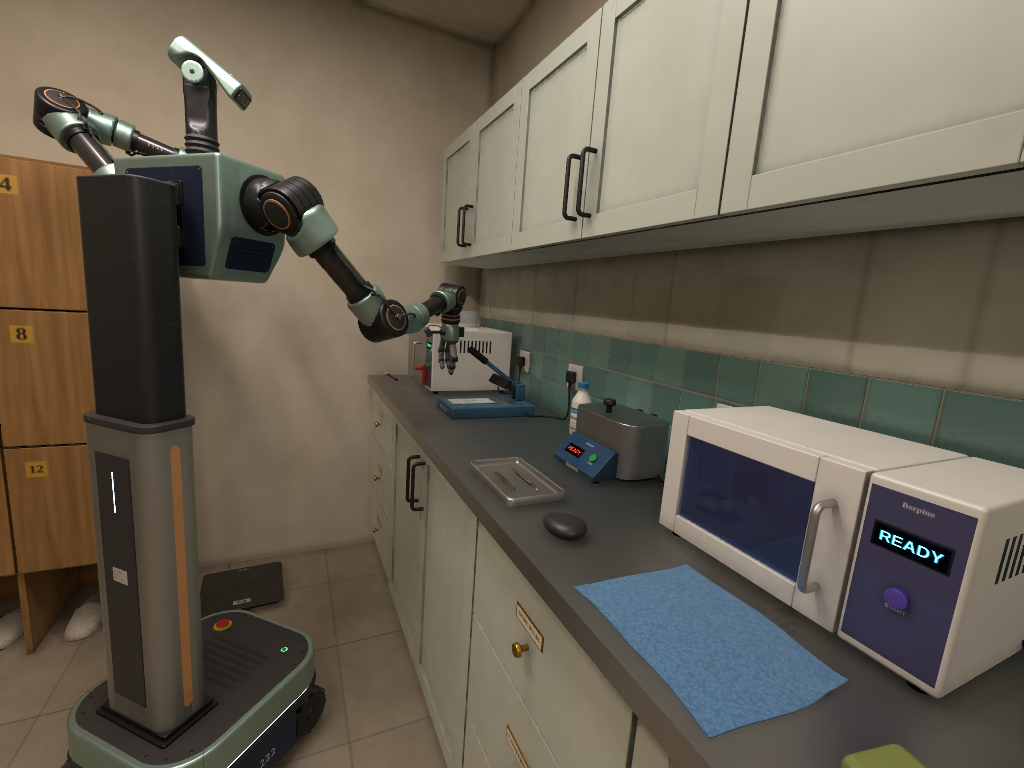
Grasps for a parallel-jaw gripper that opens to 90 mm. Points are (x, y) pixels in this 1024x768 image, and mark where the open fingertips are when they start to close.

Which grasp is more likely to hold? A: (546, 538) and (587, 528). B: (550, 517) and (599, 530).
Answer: A

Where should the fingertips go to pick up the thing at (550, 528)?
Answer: [[537, 527], [590, 535]]

